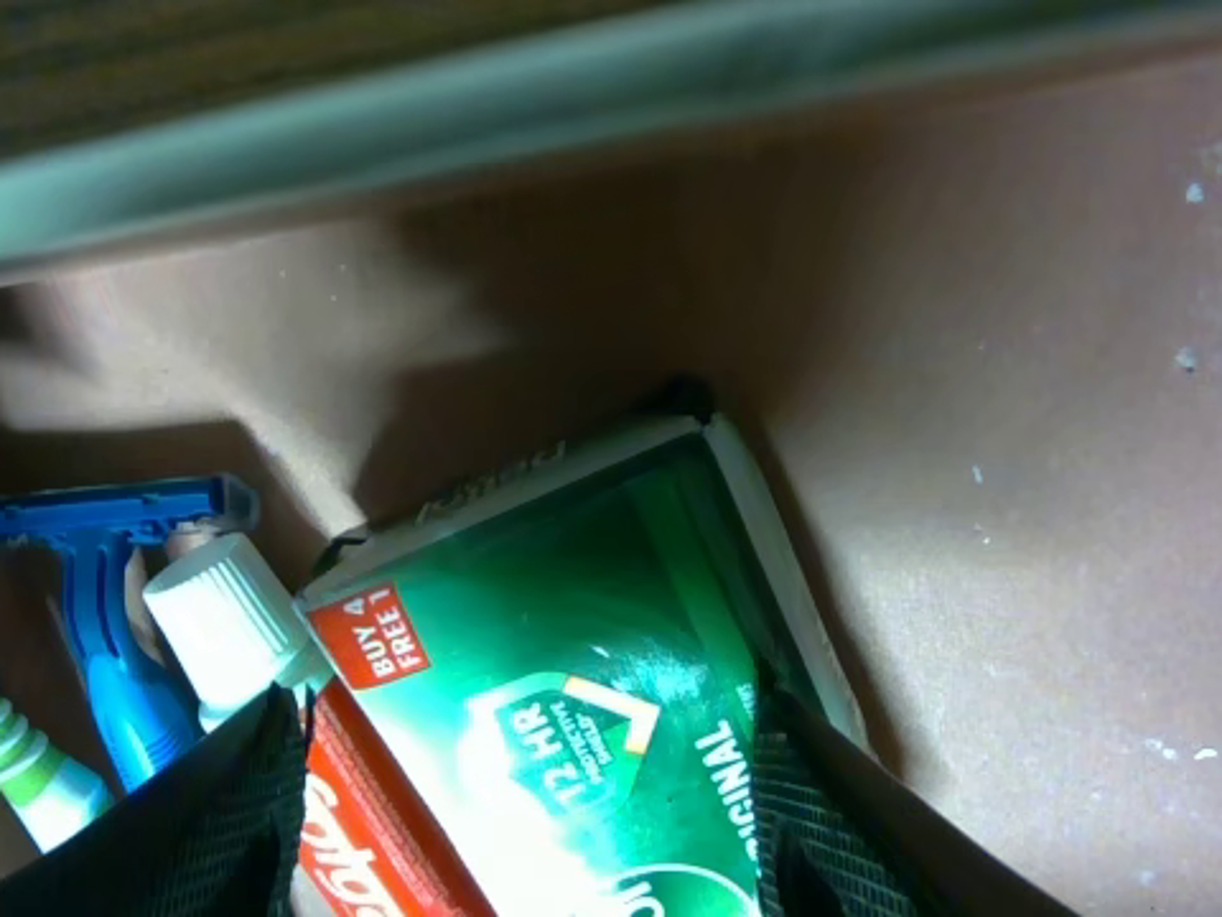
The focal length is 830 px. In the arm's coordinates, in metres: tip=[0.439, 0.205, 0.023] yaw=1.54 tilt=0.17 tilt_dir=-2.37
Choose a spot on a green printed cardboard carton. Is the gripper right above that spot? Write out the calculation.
Green printed cardboard carton: at (561, 663)
Spot straight below the gripper: (527, 745)
Offset right in the picture ≈ 0.004 m
Offset up in the picture ≈ 0.011 m
Picture right, in the arm's axes = (cos(yaw), sin(yaw)) = (cos(1.54), sin(1.54)) = (0.031, 1.000)
Picture up, in the arm's axes = (-sin(yaw), cos(yaw)) = (-1.000, 0.031)
Move = offset right · picture right + offset up · picture up = 0.004 · (0.031, 1.000) + 0.011 · (-1.000, 0.031) = (-0.011, 0.004) m
Target = tip + move = (0.439, 0.205) + (-0.011, 0.004) = (0.428, 0.209) m
Distance to move = √((-0.011)² + 0.004²) = 0.012 m
Lined up (within 0.02 m)? 0.012 < 0.02, so yes
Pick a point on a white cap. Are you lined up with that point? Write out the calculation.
White cap: at (230, 625)
Spot straight below the gripper: (527, 745)
Offset right in the picture ≈ -0.041 m
Offset up in the picture ≈ 0.007 m
Picture right, in the arm's axes = (cos(yaw), sin(yaw)) = (cos(1.54), sin(1.54)) = (0.031, 1.000)
Picture up, in the arm's axes = (-sin(yaw), cos(yaw)) = (-1.000, 0.031)
Move = offset right · picture right + offset up · picture up = -0.041 · (0.031, 1.000) + 0.007 · (-1.000, 0.031) = (-0.008, -0.041) m
Target = tip + move = (0.439, 0.205) + (-0.008, -0.041) = (0.431, 0.164) m
Distance to move = √((-0.008)² + (-0.041)²) = 0.042 m
Lined up (within 0.02 m)? 0.042 ≥ 0.02, so no
